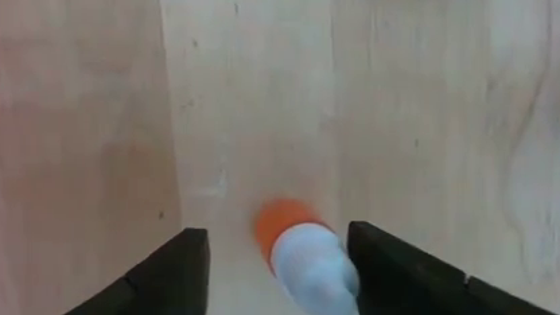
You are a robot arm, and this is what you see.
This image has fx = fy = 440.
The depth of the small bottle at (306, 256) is 0.088 metres.
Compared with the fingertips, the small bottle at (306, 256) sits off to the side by 0.004 metres to the right.
